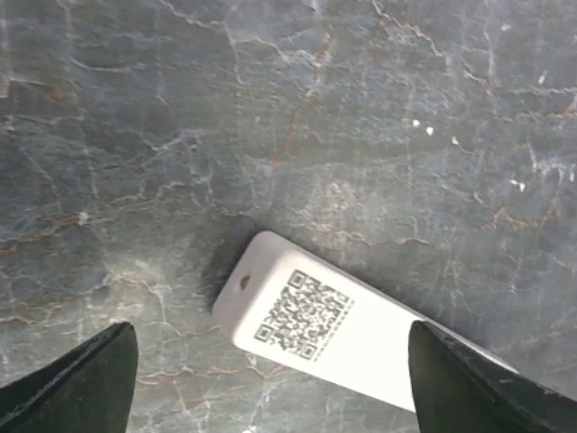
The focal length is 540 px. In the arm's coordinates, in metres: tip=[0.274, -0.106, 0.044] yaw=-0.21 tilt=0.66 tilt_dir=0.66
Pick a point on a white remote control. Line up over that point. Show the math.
White remote control: pixel (297, 310)
Going straight down, the gripper lands at: (245, 311)
Offset right in the image ≈ 0.017 m
Offset up in the image ≈ -0.003 m
Image right, in the arm's axes = (cos(yaw), sin(yaw)) = (cos(-0.21), sin(-0.21)) = (0.978, -0.208)
Image up, in the arm's axes = (-sin(yaw), cos(yaw)) = (0.208, 0.978)
Move = offset right × image right + offset up × image up = 0.017 × (0.978, -0.208) + (-0.003) × (0.208, 0.978) = (0.016, -0.006) m
Goal = tip + move = (0.274, -0.106) + (0.016, -0.006) = (0.290, -0.112) m
Distance to move = √(0.016² + (-0.006)²) = 0.017 m
Lined up to begin with (within 0.02 m)? 0.017 < 0.02, so yes
